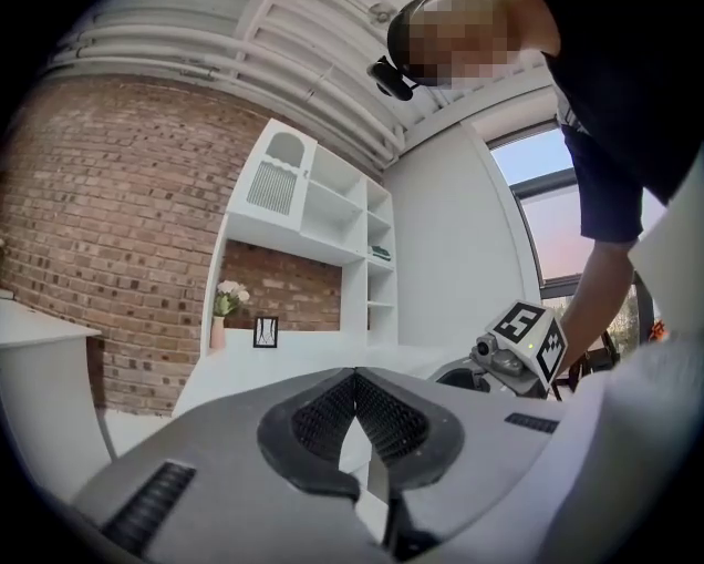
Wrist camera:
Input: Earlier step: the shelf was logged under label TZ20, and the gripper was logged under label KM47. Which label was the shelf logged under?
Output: TZ20
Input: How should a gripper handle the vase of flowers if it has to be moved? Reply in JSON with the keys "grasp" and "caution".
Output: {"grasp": "hold the body of the vase gently and keep it upright", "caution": "avoid squeezing hard or crushing the flowers, and move slowly so it doesn't tip"}
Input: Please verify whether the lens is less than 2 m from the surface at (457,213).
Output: yes
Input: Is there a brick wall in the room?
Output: Yes, there is.
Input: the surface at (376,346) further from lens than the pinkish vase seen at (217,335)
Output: yes
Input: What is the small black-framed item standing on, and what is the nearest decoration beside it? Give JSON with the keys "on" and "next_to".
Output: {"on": "the white desk surface", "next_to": "the vase of flowers"}
